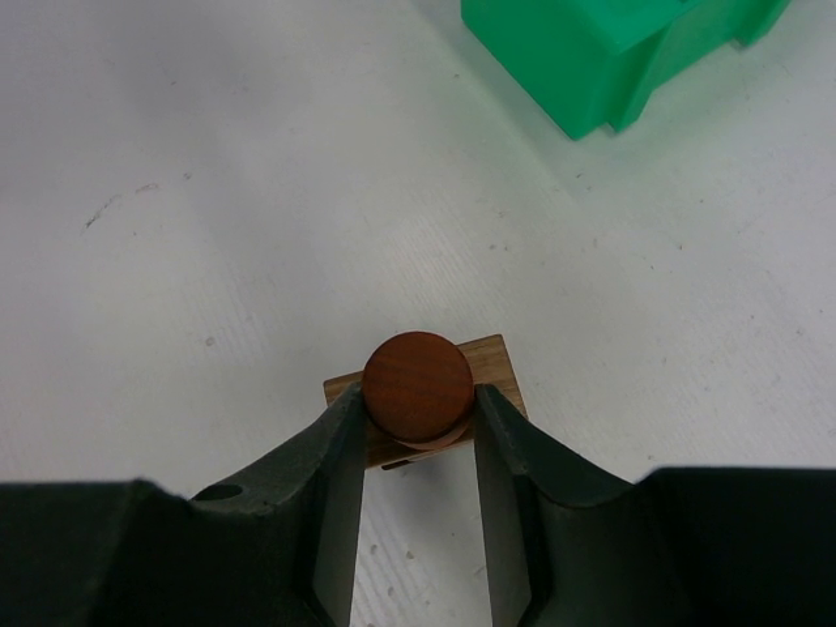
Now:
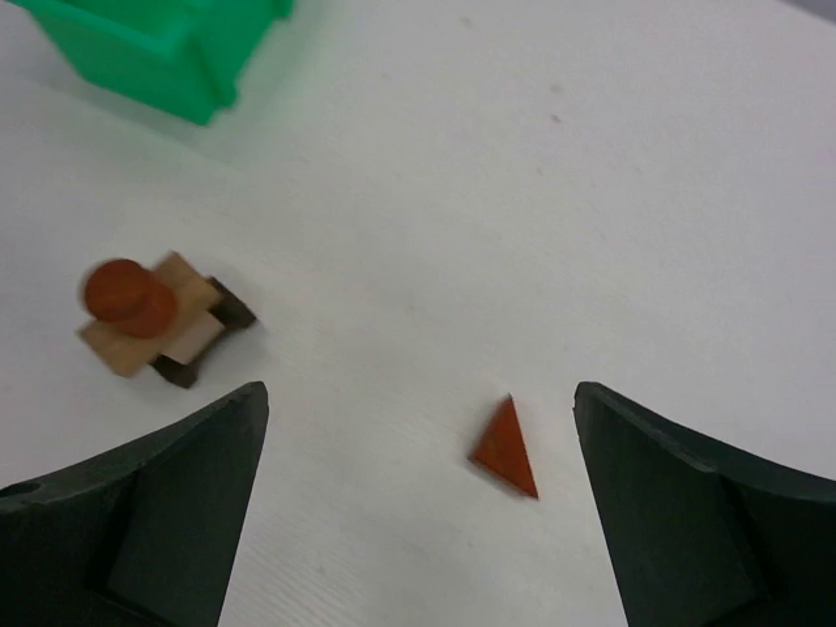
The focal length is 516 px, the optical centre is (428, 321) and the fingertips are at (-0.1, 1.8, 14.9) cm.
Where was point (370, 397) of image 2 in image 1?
out of view
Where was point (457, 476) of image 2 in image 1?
out of view
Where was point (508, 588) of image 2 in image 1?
out of view
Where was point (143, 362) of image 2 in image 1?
[379, 461]
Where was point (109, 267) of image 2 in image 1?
[423, 344]
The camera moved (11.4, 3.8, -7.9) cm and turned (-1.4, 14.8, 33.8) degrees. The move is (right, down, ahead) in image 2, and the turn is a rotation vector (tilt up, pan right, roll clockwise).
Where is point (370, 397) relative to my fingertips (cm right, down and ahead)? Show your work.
Same point in image 1: out of view, so can't triangulate
Depth ≈ 29.5 cm
Right of the camera = (x − centre x) × depth ÷ focal length = (370 − 428) × 29.5 ÷ 516 = -3.3 cm
Down from the camera = (y − centre y) × depth ÷ focal length = (397 − 321) × 29.5 ÷ 516 = 4.3 cm
Offset = (right, down, depth) − fingertips = (-3.3, 4.3, 29.5) − (-0.1, 1.8, 14.9) = (-3.2, 2.5, 14.6) cm
Between the fingers? no
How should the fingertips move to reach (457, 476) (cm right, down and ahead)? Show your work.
Same point in image 1: out of view, so can't triangulate
Depth ≈ 28.8 cm
Right of the camera = (x − centre x) × depth ÷ focal length = (457 − 428) × 28.8 ÷ 516 = 1.6 cm
Down from the camera = (y − centre y) × depth ÷ focal length = (476 − 321) × 28.8 ÷ 516 = 8.7 cm
Offset = (right, down, depth) − fingertips = (1.6, 8.7, 28.8) − (-0.1, 1.8, 14.9) = (1.7, 6.9, 13.9) cm
Between the fingers? no
